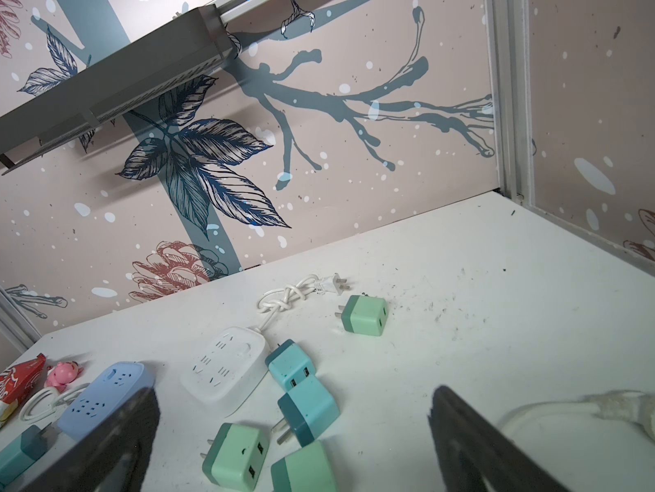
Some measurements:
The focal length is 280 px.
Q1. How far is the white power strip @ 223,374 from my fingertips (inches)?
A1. 10

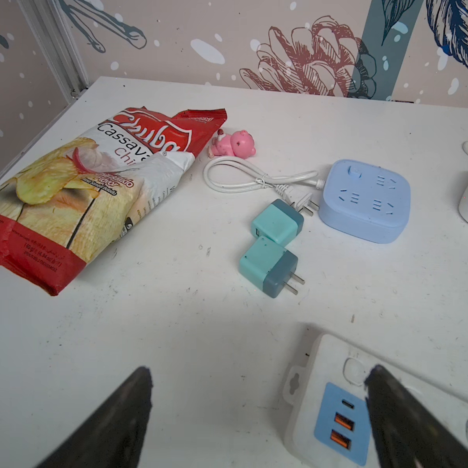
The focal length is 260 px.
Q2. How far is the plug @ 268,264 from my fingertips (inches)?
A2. 6

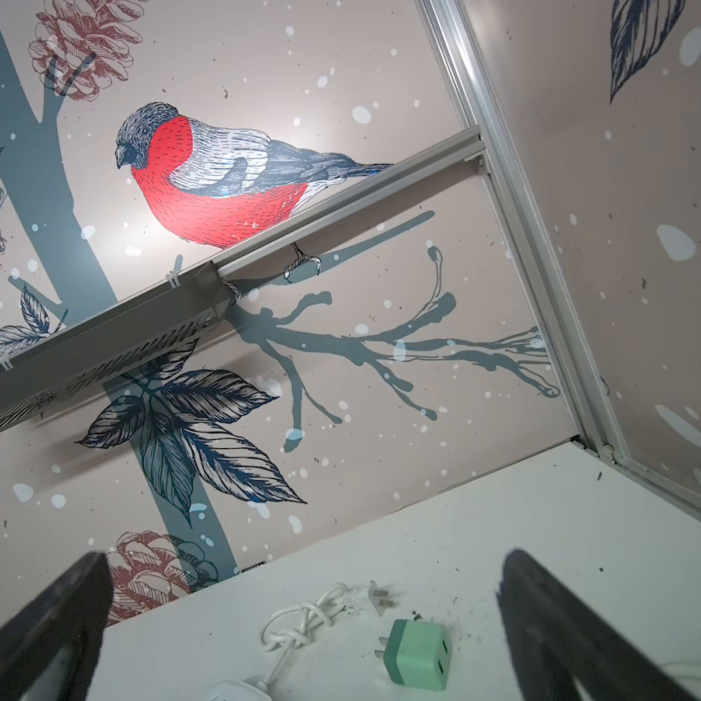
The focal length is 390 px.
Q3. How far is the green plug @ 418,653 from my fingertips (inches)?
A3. 12

